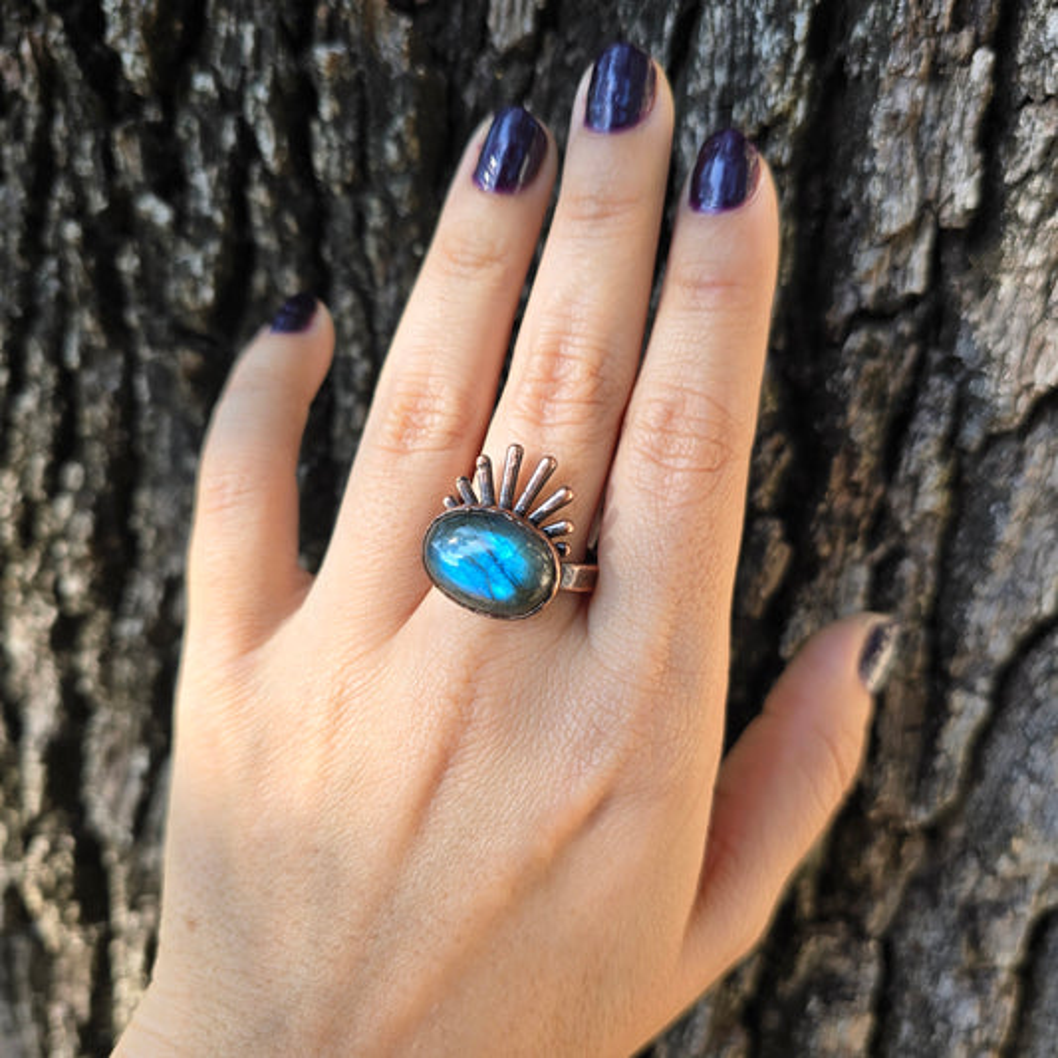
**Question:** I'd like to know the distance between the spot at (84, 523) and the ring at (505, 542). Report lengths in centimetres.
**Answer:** 9.1 cm

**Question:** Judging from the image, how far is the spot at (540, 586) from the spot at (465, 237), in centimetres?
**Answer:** 5.3 cm

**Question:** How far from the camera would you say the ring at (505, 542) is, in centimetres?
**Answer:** 20.8 cm

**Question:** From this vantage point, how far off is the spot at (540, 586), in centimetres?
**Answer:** 21.0 cm

